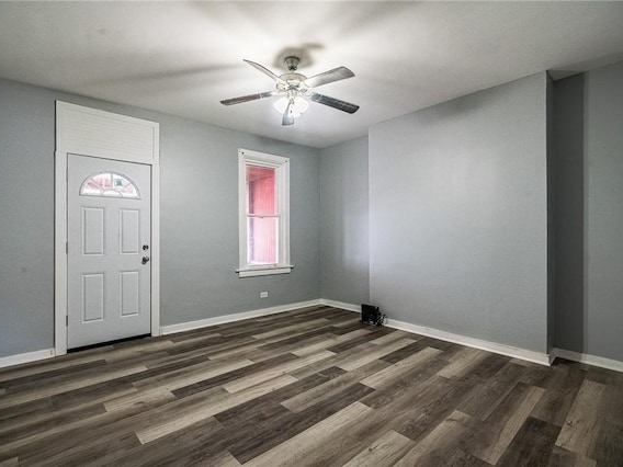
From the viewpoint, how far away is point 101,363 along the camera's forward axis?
309 cm

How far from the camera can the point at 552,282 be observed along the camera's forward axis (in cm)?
316

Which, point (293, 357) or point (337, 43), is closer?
point (337, 43)

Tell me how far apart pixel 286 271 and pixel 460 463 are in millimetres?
3759

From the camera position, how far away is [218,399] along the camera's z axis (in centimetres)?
241

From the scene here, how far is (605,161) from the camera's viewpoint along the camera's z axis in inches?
117

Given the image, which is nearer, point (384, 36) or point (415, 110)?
point (384, 36)

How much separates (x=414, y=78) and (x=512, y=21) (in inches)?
37.4

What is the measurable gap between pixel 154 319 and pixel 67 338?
86 centimetres

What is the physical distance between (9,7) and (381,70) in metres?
2.81

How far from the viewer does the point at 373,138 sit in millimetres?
4513

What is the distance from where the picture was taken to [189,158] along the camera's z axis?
167 inches

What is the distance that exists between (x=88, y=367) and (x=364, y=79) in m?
3.85

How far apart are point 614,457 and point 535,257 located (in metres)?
1.72

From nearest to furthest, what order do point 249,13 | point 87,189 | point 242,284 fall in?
1. point 249,13
2. point 87,189
3. point 242,284

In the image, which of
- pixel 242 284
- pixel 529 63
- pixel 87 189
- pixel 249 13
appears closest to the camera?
pixel 249 13

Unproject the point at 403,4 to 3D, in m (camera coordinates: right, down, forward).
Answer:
(0.61, -1.52, 2.13)

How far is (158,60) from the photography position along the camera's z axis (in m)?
2.76

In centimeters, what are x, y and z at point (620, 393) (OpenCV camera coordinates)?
(239, 124, 250)

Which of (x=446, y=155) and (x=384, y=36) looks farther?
(x=446, y=155)

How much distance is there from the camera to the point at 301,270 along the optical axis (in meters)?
5.48

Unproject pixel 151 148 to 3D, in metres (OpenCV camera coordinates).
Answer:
(-1.98, -1.06, 3.93)

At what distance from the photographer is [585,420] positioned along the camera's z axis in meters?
2.15
